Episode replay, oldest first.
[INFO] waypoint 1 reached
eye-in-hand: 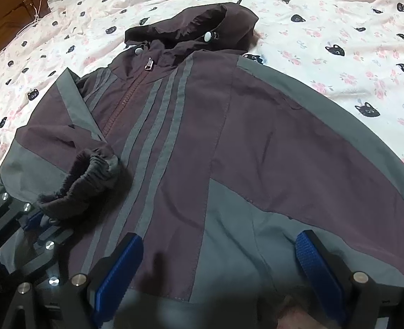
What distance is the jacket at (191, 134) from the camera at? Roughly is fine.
I'd estimate 19 centimeters.
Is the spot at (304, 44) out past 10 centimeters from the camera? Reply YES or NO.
YES
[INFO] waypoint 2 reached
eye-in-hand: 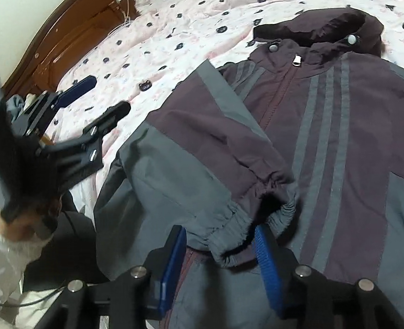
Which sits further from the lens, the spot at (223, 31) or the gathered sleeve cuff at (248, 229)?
The spot at (223, 31), by depth.
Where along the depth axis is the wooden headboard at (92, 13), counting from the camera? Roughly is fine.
I'd say 104 centimeters.
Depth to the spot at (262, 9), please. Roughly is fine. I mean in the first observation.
It's 36 centimeters away.
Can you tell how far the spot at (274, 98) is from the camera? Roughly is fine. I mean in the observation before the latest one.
Around 18 centimeters.
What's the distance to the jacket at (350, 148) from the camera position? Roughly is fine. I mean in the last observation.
The depth is 15 centimeters.
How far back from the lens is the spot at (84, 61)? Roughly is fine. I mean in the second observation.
About 88 centimeters.
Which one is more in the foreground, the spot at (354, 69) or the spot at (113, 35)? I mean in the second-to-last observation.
Closer: the spot at (354, 69)
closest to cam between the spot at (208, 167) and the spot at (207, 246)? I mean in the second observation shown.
It looks like the spot at (207, 246) is nearer.
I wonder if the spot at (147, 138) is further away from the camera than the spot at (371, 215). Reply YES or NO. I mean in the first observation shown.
YES
